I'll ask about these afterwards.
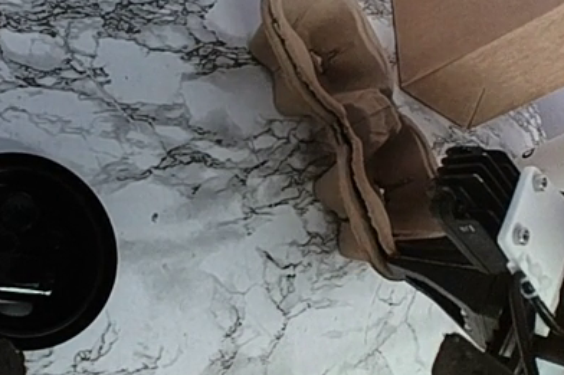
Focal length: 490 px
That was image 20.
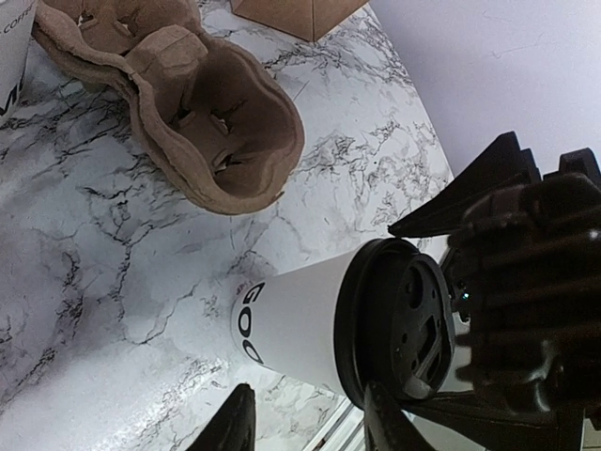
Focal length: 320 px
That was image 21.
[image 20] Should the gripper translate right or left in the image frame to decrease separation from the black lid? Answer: Left
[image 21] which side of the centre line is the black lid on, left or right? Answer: Right
